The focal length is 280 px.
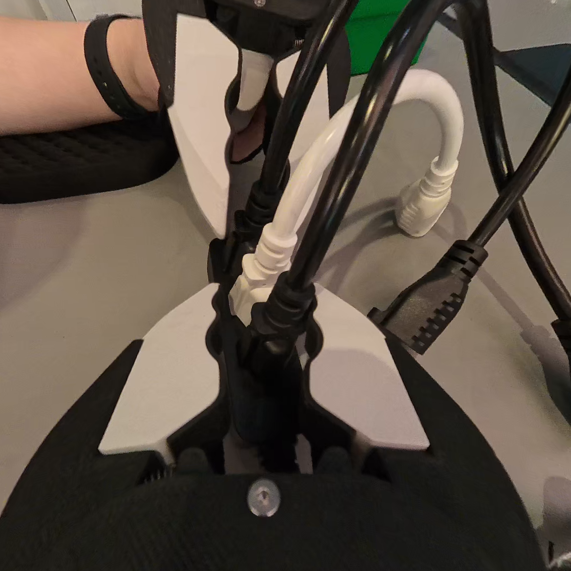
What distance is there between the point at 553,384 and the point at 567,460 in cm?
3.8

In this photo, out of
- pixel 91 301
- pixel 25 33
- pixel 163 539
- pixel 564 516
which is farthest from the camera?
pixel 25 33

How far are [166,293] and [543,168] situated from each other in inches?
12.88

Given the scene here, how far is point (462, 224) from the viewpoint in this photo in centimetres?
22.5

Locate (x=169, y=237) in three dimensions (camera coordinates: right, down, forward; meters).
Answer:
(-0.090, -0.036, 0.214)

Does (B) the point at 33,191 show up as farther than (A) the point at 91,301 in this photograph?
Yes

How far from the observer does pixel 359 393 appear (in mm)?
74

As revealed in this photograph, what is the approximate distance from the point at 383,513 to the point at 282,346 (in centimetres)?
6.9

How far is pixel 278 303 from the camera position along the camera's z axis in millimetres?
102

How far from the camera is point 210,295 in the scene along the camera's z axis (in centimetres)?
11.5

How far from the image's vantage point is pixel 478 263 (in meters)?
0.15

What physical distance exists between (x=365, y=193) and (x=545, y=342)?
0.16m

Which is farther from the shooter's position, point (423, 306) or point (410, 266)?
point (410, 266)

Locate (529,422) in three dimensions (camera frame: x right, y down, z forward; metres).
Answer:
(0.127, 0.072, 0.150)

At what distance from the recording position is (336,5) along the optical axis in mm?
84

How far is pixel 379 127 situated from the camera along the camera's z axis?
7.8cm

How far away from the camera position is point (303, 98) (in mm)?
96

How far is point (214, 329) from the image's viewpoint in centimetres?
9.7

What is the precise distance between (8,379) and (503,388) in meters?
0.28

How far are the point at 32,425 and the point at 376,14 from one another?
0.45m

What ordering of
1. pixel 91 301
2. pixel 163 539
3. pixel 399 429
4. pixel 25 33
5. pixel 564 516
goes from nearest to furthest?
pixel 163 539, pixel 399 429, pixel 564 516, pixel 91 301, pixel 25 33

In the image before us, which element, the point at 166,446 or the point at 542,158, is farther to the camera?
the point at 542,158

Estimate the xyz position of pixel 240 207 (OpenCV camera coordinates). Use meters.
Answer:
(-0.038, -0.063, 0.233)
